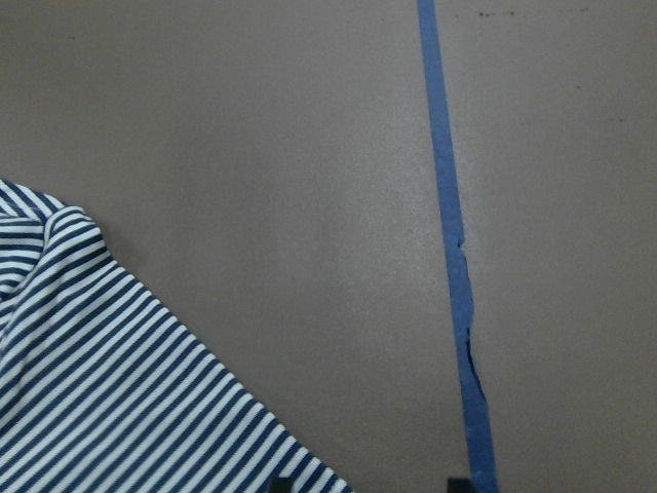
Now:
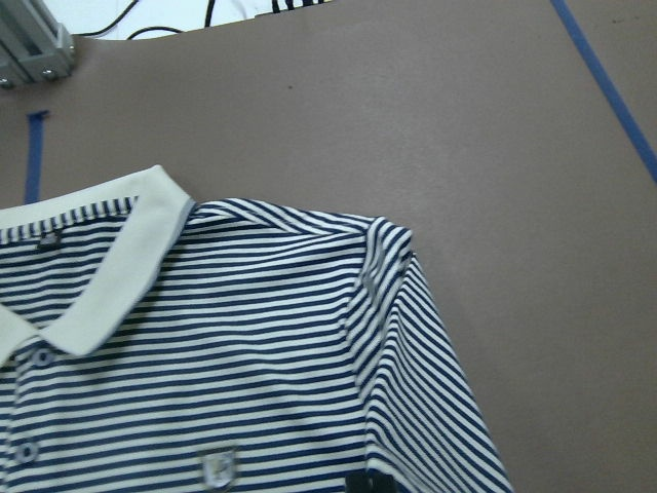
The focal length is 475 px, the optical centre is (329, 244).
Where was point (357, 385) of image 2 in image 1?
out of view
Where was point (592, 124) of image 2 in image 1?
[396, 138]
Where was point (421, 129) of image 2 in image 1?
[188, 109]
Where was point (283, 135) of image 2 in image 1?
[32, 89]
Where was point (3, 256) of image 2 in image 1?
out of view
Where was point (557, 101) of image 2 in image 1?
[366, 101]
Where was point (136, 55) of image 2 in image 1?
out of view
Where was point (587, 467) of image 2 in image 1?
out of view
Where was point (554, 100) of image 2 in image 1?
[363, 99]
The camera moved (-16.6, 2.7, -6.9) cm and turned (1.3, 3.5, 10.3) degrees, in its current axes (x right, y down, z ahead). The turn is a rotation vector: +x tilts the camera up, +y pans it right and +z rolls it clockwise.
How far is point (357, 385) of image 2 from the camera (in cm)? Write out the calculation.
Match in image 1: out of view, so can't triangulate
Depth by eye ≈ 25.1 cm
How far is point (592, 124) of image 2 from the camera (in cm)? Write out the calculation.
Match in image 1: (396, 138)
Lens distortion: small
Corrected for the turn = (396, 138) rotated by (-1.3, -3.5, -10.3) degrees = (348, 142)
Disparity in x = 348 − 592 = -244 px
Pixels from centre = 348 − 329 = 19 px
Depth = (focal length × move right − pixels from centre × move ahead) / disparity = (475 × (-16.6) − 19 × (-6.9)) / (-244) = (-7885 − (-131.1)) / (-244) = -7753.9 / (-244) = 31.8 cm
